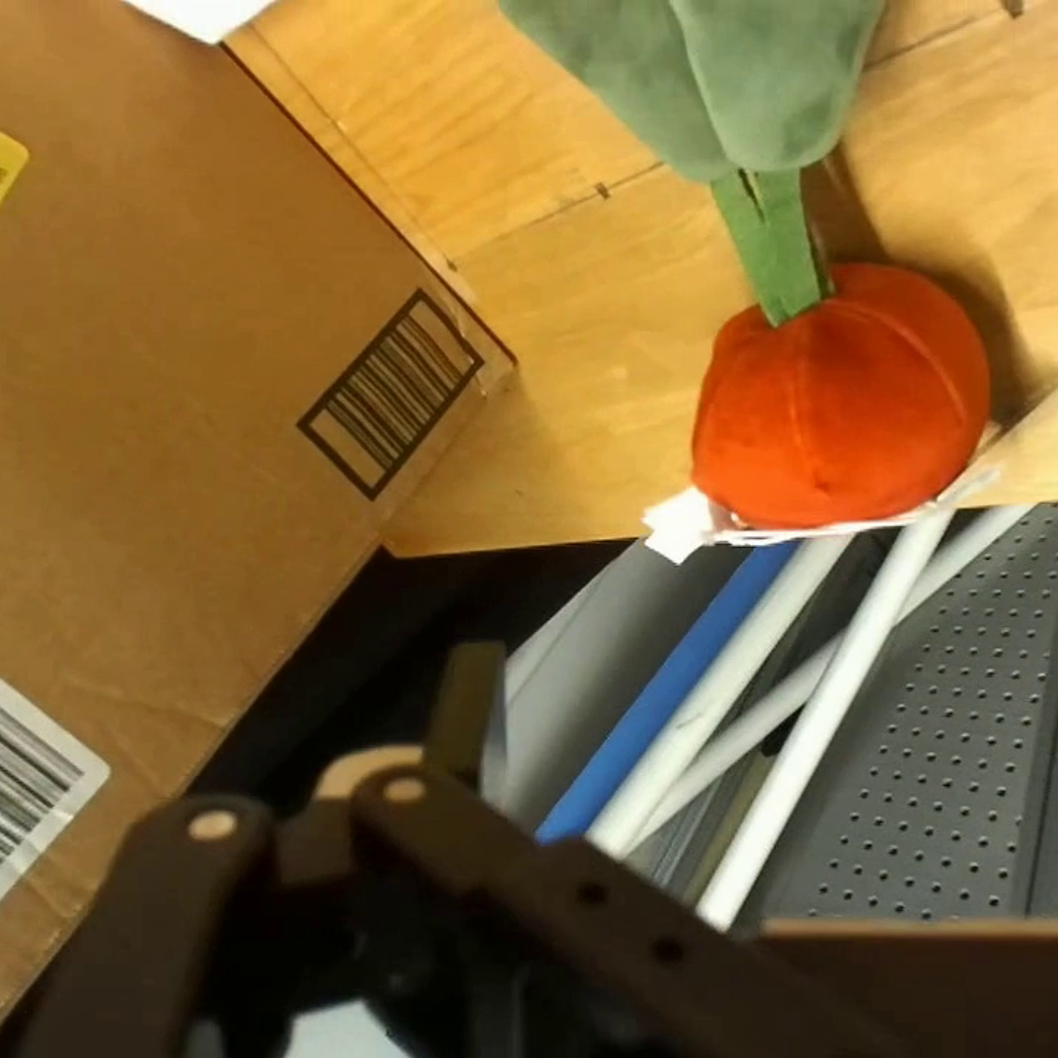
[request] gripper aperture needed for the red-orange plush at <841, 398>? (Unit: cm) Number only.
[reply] 7.9
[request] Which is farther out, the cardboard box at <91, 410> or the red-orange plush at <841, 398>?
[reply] cardboard box
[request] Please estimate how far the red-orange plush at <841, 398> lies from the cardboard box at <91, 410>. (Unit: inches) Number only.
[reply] 8.9
